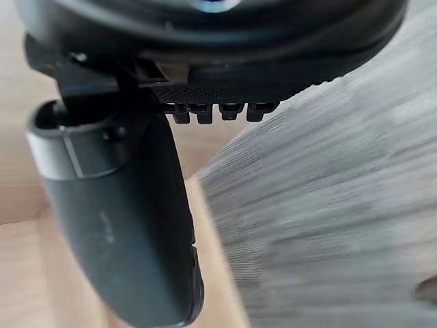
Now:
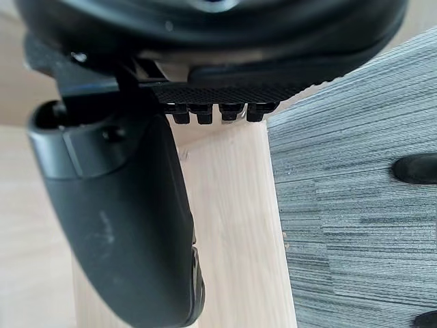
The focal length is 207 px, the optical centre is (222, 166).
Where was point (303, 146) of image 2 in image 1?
[228, 191]
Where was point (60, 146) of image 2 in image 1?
on the gripper
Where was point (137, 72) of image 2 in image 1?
on the gripper
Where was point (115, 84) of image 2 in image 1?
on the gripper
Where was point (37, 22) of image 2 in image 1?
on the gripper
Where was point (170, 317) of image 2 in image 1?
on the gripper
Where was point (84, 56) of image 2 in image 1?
on the gripper
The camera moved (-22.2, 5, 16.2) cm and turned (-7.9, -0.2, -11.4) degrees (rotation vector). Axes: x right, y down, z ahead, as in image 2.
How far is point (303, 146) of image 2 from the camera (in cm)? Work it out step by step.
Match in image 1: (228, 191)
Lens distortion: small
With the camera's turn undone = (228, 191) rotated by (7.9, 0.2, 11.4) degrees = (226, 163)
Disparity in x = 226 - 303 = -77 px
Pixels from centre = 226 - 222 = 4 px
Depth = (focal length * move right - pixels from centre * move ahead) / disparity = (207 * (-22.2) - 4 * 16.2) / (-77) = (-4595.4 - 64.8) / (-77) = -4660.2 / (-77) = 60.5 cm
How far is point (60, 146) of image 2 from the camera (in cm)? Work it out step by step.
Match in image 1: it moves with the camera, so can't triangulate
Estimated depth ≈ 4.1 cm
